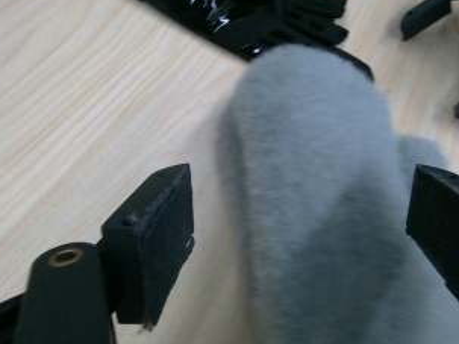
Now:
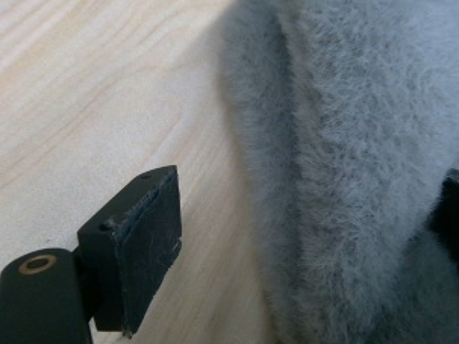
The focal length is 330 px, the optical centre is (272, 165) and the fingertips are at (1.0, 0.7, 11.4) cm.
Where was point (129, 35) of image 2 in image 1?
[157, 129]
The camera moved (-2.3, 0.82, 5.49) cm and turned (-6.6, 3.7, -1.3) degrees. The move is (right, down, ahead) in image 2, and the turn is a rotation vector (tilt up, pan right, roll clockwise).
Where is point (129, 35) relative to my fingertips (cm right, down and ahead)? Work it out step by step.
Same point in image 1: (157, 129)
Lens distortion: small
Without the rotation = (157, 129) rotated by (6.6, -3.7, 1.3) degrees = (131, 85)
Parallax in y = 85 - 35 = 50 px
Pixels from centre = 85 - 165 = -80 px
Depth = (focal length * move down - pixels from centre * move ahead) / parallax = (330 * 0.82 - (-80) * 5.49) / 50 = (270.6 - (-439.2)) / 50 = 709.8 / 50 = 14.2 cm
Right of the camera = (x - centre x) * depth / focal length = (129 - 272) * 14.2 / 330 = -6.2 cm
Down from the camera = (y - centre y) * depth / focal length = (35 - 165) * 14.2 / 330 = -5.6 cm
From the fingertips = (right, down, depth) - fingertips = (-6.2, -5.6, 14.2) - (1.0, 0.7, 11.4) = (-7.2, -6.3, 2.8) cm
Between the fingers? no
